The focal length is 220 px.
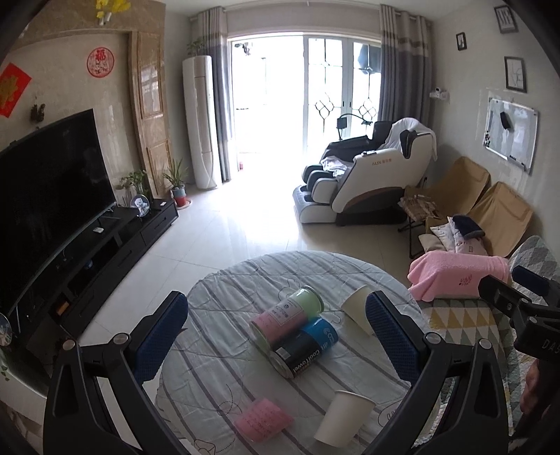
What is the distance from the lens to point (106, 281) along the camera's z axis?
3.791ft

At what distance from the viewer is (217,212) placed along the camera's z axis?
7.014 feet

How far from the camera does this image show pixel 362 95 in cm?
216.6

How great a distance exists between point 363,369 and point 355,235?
1.615 m

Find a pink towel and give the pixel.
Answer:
[459,277]

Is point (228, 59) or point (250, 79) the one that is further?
point (250, 79)

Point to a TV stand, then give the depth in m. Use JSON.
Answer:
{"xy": [116, 244], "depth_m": 1.293}

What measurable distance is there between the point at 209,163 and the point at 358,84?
2135mm

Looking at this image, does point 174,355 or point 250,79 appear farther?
point 250,79

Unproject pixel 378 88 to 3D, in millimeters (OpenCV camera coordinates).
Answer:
(1300, -1779, 2039)

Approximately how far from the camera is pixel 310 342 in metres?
0.309

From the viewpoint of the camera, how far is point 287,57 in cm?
244.9

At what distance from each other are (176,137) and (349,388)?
275.1 centimetres

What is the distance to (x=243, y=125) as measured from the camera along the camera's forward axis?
3.273m

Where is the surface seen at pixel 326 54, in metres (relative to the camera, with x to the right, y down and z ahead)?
(0.636, -2.185, 1.952)

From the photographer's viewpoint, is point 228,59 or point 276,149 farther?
point 276,149

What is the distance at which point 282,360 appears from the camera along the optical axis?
0.939 feet

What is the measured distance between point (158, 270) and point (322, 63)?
9.366 ft

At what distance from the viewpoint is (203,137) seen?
7.558 ft
